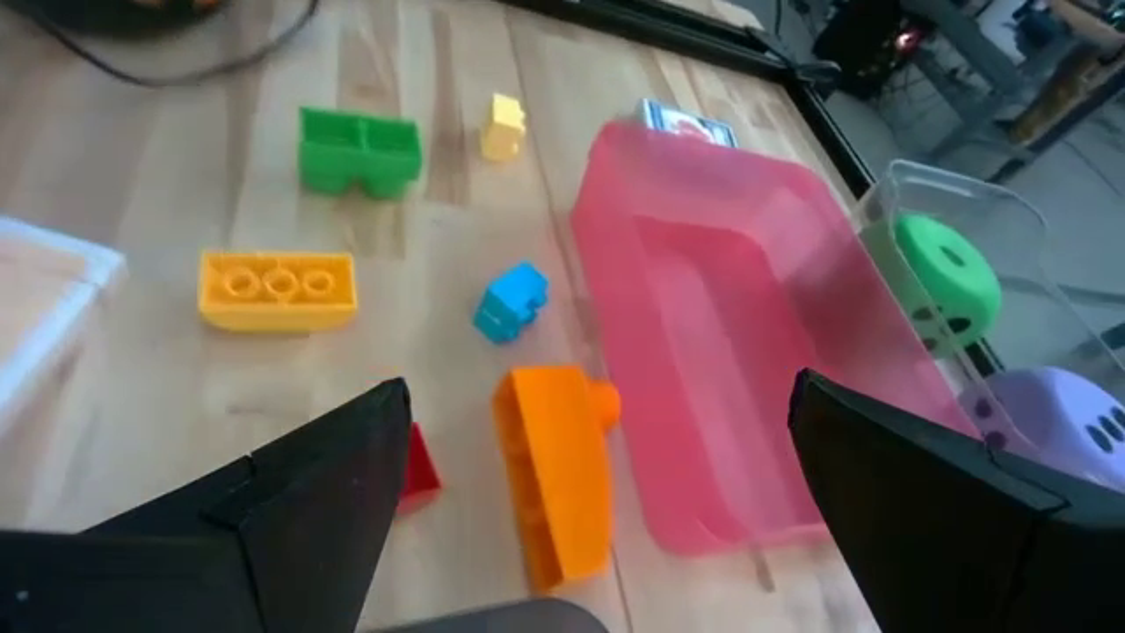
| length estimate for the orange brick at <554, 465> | 92mm |
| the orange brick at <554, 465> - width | 47mm |
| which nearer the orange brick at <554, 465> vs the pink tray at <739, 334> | the orange brick |
